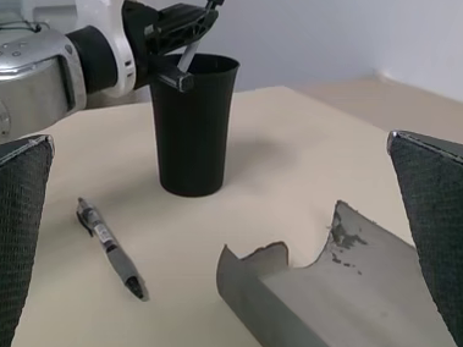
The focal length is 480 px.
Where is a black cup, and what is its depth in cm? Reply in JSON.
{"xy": [192, 119], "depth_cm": 40.5}
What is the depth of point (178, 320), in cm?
29.6
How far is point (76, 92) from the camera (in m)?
0.316
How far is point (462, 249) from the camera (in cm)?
7.5
